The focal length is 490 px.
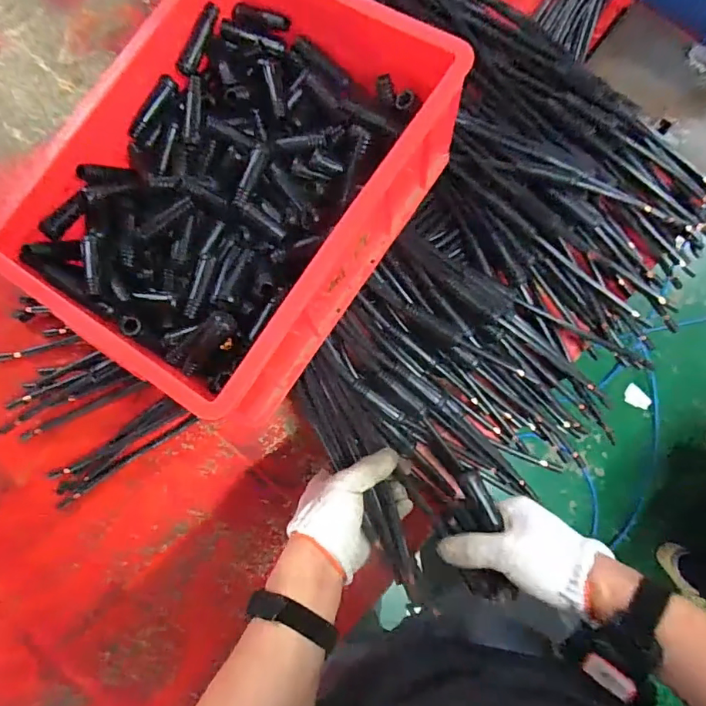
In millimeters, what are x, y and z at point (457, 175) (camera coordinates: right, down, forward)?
(124, -213, 624)

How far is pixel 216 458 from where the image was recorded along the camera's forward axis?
1.969 feet

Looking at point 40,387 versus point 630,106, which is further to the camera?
point 630,106

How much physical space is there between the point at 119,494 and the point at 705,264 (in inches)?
61.41

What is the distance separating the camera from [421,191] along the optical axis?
0.586 m

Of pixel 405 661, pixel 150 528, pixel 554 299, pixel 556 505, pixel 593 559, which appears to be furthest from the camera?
pixel 556 505

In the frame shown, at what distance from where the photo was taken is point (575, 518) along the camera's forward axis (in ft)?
4.665

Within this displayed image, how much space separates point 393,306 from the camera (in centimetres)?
59.9

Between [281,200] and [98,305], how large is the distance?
0.221 metres

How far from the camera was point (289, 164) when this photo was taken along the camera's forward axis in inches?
21.29

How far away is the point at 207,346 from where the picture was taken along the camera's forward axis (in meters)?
0.474

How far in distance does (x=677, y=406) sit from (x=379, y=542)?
1.424 meters

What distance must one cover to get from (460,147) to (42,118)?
55.9cm

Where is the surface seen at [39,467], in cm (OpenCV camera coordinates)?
(-38.1, 13.9, 56.9)

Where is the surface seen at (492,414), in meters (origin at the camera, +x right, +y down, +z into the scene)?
(0.173, 0.079, 0.632)

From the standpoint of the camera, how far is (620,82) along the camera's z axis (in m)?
0.727

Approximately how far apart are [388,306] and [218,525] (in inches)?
13.26

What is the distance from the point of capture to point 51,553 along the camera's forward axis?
1.776ft

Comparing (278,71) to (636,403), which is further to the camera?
(636,403)

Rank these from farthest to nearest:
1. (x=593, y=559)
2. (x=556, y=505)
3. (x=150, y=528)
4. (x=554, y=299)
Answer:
(x=556, y=505)
(x=554, y=299)
(x=150, y=528)
(x=593, y=559)

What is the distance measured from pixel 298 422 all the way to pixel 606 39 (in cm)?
69.4

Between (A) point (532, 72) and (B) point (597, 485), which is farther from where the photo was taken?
(B) point (597, 485)

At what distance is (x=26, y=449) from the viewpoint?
570mm
